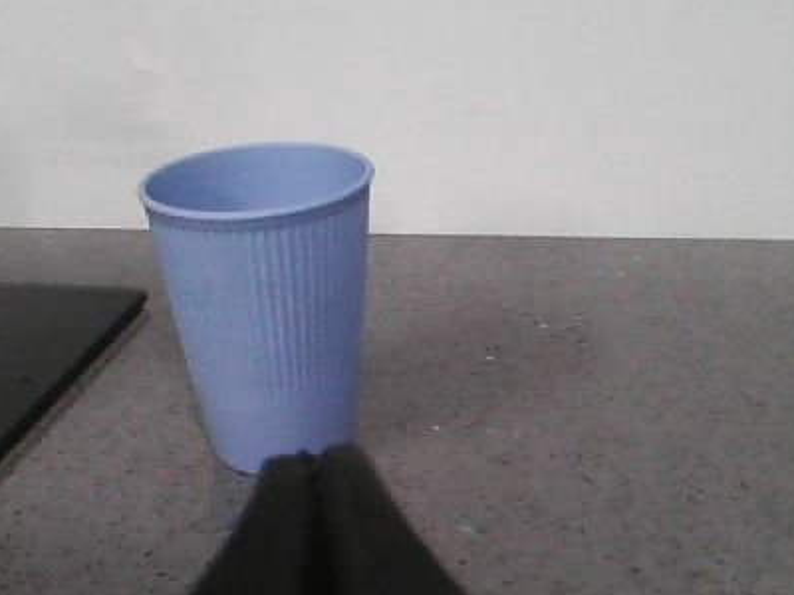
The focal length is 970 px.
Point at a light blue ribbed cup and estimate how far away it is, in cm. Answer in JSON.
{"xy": [261, 225], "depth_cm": 30.4}
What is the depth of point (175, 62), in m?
0.571
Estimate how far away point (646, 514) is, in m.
0.323
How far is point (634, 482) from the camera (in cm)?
33.9
